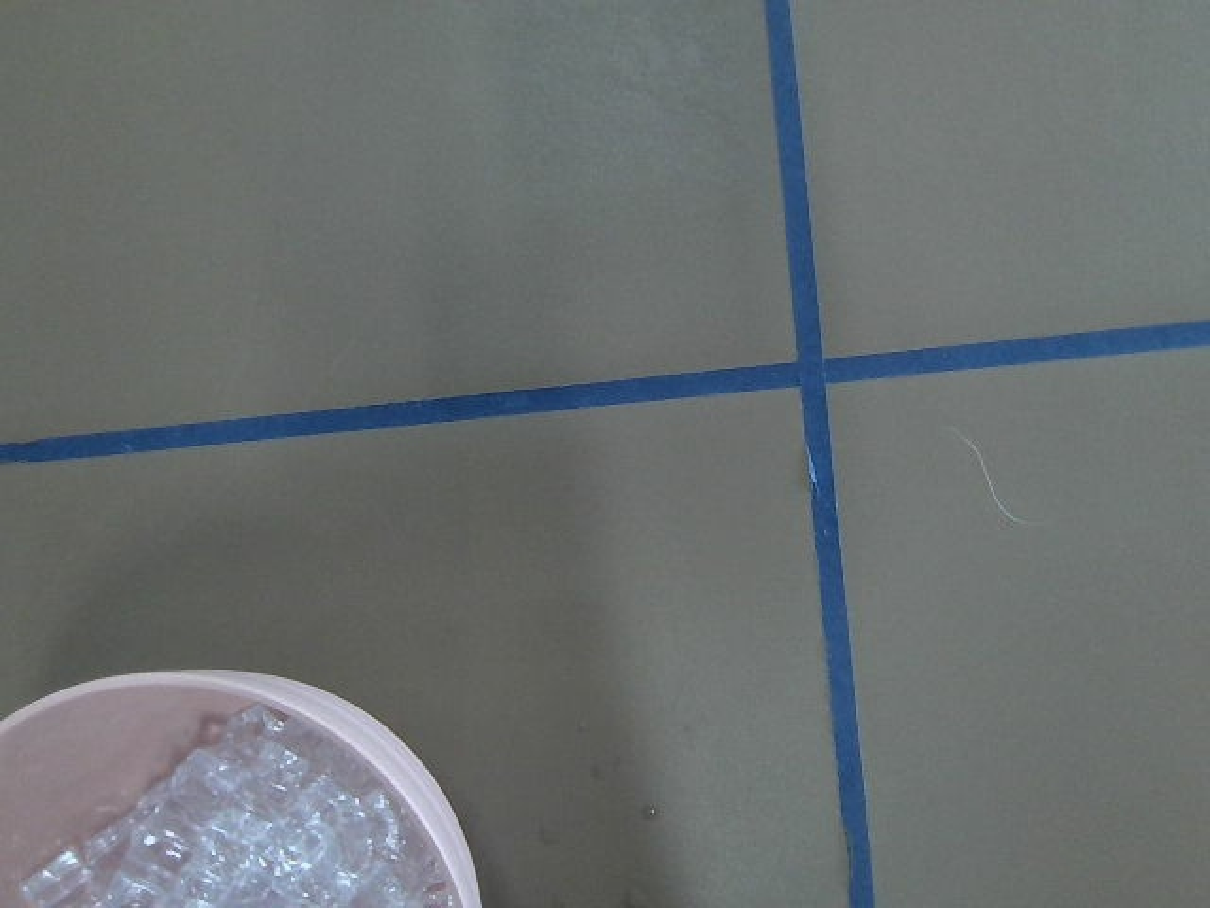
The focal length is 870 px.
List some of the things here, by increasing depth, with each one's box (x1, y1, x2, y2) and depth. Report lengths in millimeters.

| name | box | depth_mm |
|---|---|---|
| pink plastic bin | [0, 672, 482, 908] | 321 |
| clear bubble wrap | [21, 706, 459, 908] | 323 |

